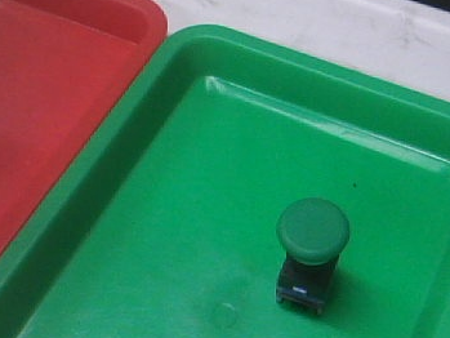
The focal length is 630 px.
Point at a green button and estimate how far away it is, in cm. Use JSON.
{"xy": [313, 227], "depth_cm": 33.2}
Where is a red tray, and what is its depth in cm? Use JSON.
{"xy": [27, 49], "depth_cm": 49.3}
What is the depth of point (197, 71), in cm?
47.4
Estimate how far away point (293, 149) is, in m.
0.450
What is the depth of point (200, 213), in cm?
42.5
